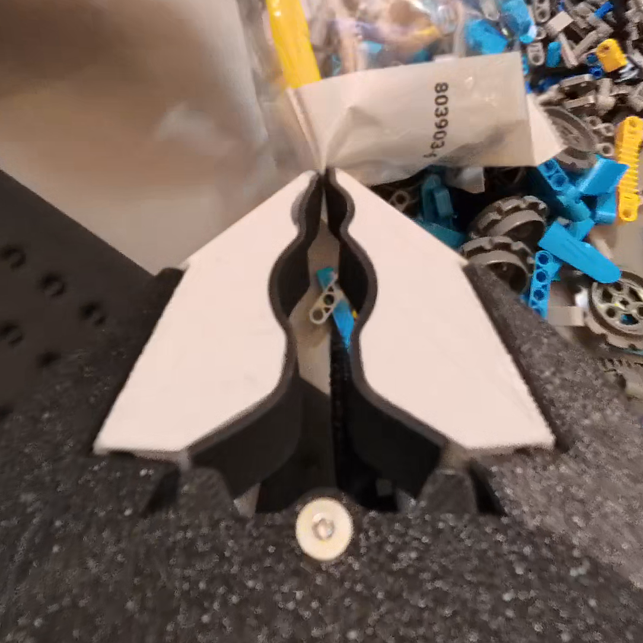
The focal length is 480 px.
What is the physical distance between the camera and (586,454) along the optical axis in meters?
0.067

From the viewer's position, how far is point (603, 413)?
71 millimetres

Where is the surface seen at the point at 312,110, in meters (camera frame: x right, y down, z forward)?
(-0.002, -0.065, 0.133)

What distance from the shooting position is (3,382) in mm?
196

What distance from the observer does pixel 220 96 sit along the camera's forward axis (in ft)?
0.735

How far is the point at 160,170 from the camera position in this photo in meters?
0.222

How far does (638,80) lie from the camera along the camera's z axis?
0.749ft

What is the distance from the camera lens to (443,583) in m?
0.054

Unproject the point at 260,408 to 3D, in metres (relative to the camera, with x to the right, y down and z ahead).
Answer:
(-0.009, 0.011, 0.073)

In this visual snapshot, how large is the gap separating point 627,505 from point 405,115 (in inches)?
4.48

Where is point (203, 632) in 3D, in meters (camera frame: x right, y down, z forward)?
(-0.011, 0.027, 0.052)

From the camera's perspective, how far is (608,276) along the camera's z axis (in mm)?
212

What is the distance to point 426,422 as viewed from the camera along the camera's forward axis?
71 millimetres
